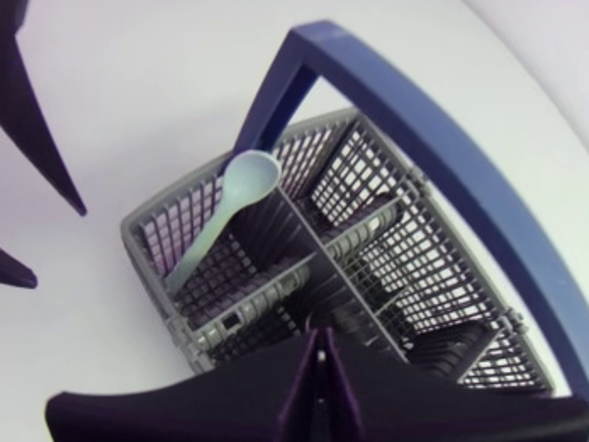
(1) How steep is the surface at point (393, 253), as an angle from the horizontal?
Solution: 84°
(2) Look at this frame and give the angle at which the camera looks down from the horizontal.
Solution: 63°
